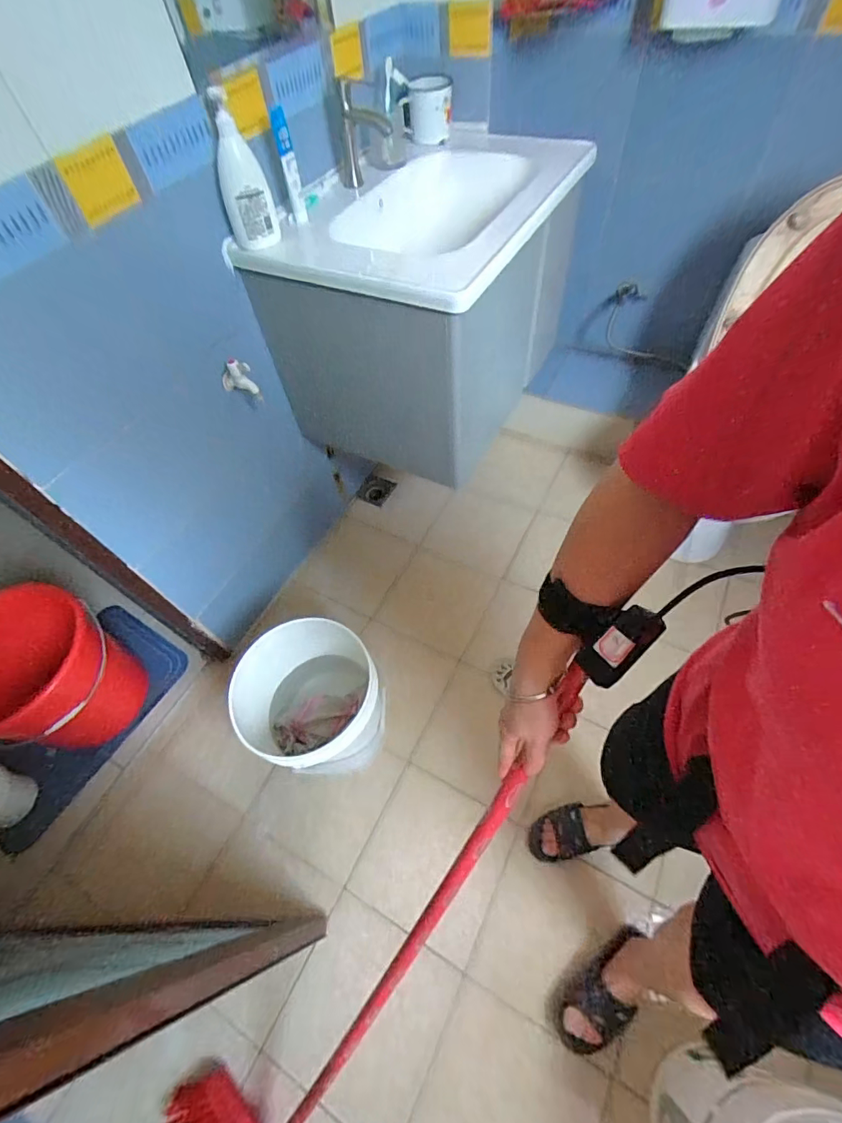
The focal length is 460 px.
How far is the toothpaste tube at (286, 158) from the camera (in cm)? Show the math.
Endpoints: (274, 106), (303, 224)
Actual size ≈ 22.5 cm
Apparent size = √((303 − 274)² + (224 − 106)²) = 122 px
Depth = focal length × actual size ÷ apparent size = 460 × 22.5 ÷ 122 = 84.8 cm
